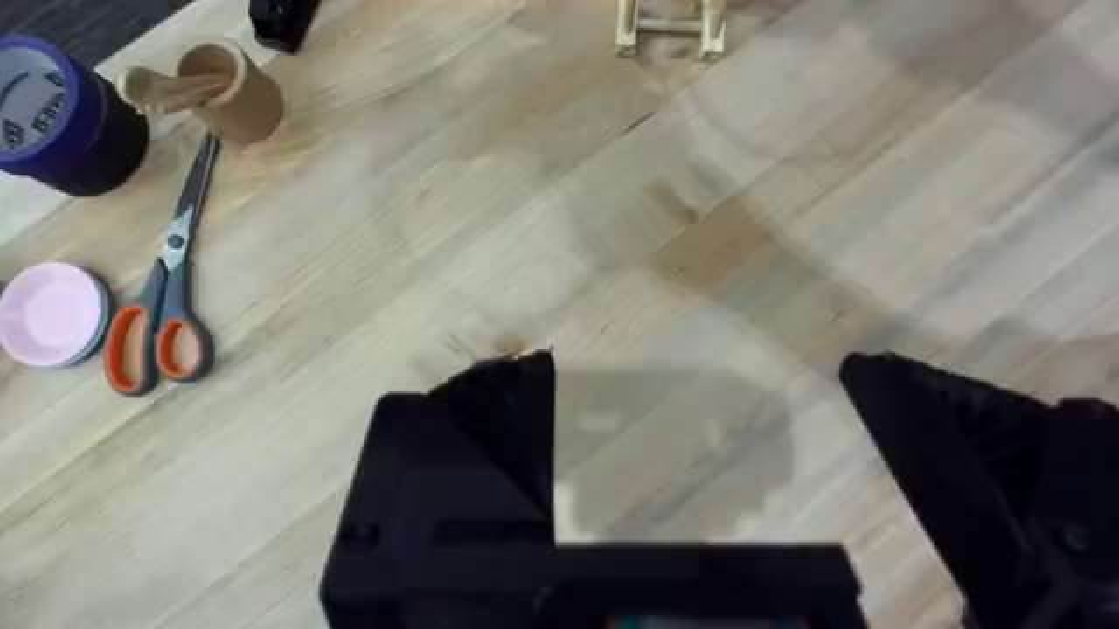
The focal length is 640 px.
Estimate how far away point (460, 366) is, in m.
0.475
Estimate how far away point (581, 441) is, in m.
0.461
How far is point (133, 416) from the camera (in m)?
0.479
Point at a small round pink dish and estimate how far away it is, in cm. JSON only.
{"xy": [49, 313], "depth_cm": 48.5}
